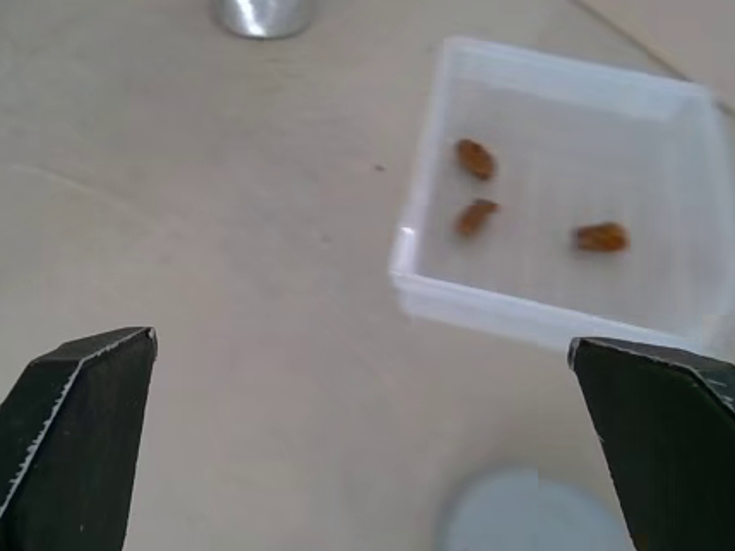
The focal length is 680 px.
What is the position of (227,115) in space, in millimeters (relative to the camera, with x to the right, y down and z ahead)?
(-61, -70, 291)

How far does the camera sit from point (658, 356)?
0.087m

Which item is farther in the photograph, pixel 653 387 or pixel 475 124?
pixel 475 124

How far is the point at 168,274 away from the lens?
0.240 metres

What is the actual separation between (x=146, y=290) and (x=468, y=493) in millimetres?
128

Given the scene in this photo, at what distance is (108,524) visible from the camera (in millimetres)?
77

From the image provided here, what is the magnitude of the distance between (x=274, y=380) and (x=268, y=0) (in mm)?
186

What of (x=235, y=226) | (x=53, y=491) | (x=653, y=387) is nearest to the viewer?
(x=53, y=491)

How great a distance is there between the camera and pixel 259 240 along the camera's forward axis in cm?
25.4

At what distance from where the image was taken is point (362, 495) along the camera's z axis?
20.3cm

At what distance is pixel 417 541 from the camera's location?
0.198 metres

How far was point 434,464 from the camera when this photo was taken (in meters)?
0.212

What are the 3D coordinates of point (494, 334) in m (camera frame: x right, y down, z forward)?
(0.045, 0.021, 0.244)

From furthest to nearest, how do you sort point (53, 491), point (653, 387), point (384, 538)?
1. point (384, 538)
2. point (653, 387)
3. point (53, 491)

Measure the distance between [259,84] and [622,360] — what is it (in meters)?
0.248

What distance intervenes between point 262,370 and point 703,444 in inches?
6.40

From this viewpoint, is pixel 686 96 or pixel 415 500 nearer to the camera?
pixel 415 500

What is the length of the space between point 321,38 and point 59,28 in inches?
4.95

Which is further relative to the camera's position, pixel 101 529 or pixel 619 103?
pixel 619 103

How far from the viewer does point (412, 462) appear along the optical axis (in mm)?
211

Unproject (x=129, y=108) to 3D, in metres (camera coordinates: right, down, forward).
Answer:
(-0.103, -0.073, 0.286)

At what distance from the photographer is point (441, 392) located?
0.227 metres

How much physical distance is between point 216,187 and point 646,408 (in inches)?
8.26
